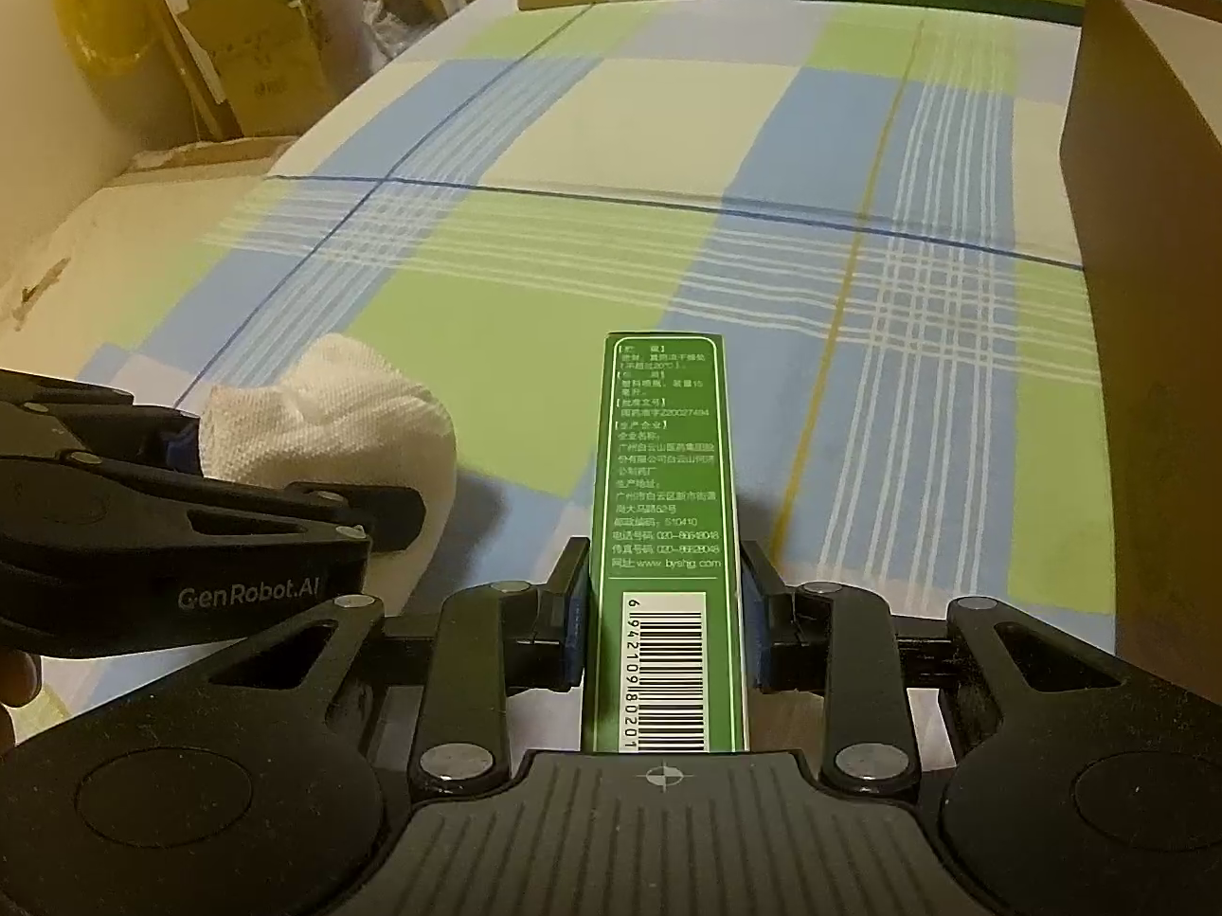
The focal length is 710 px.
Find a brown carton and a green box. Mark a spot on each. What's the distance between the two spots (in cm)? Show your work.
Brown carton: at (1187, 396), depth ≈ 15.5 cm
Green box: at (666, 538), depth ≈ 12.9 cm
Gap across the image ≈ 14.4 cm
Depth gap = 15.5 - 12.9 = 2.6 cm
Total distance = √(gap across the image² + depth gap²) = √(14.4² + 2.6²) = 14.6 cm
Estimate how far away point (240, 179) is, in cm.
106.1
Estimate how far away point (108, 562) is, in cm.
8.3
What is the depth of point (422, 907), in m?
0.039
